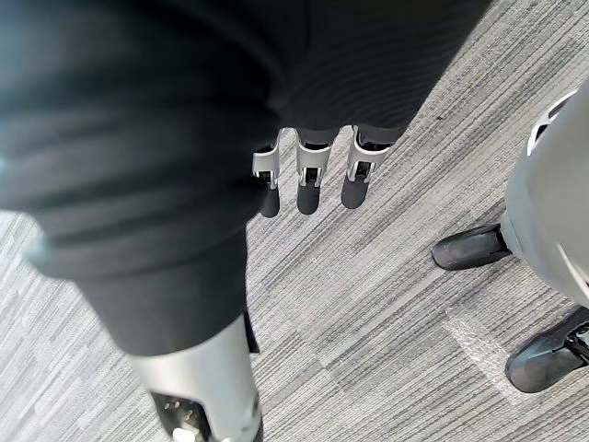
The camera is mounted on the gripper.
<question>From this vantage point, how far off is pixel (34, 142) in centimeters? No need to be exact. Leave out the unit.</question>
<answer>4</answer>
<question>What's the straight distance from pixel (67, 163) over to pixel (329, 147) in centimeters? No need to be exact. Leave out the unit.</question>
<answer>12</answer>
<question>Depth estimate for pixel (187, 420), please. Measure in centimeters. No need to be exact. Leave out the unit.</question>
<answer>6</answer>
